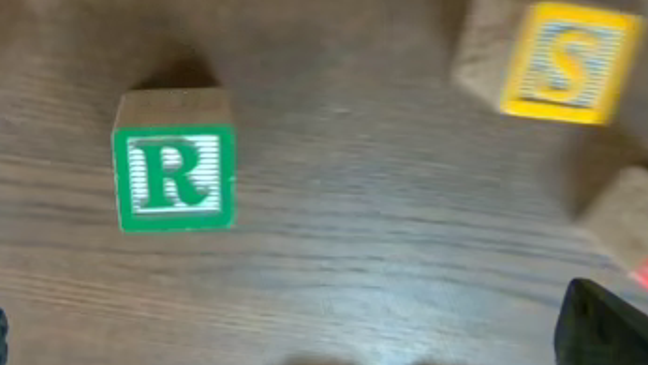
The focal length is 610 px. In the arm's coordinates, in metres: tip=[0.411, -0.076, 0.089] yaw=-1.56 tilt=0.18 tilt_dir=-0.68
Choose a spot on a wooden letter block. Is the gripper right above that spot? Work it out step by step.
Wooden letter block: at (175, 131)
Where the gripper would land: (227, 165)
Offset right in the image ≈ -0.013 m
Offset up in the image ≈ 0.009 m
Image right, in the arm's axes = (cos(yaw), sin(yaw)) = (cos(-1.56), sin(-1.56)) = (0.011, -1.000)
Image up, in the arm's axes = (-sin(yaw), cos(yaw)) = (1.000, 0.011)
Move = offset right × image right + offset up × image up = -0.013 × (0.011, -1.000) + 0.009 × (1.000, 0.011) = (0.009, 0.013) m
Target = tip + move = (0.411, -0.076) + (0.009, 0.013) = (0.420, -0.063) m
Distance to move = √(0.009² + 0.013²) = 0.016 m
Lined up (within 0.02 m)? 0.016 < 0.02, so yes
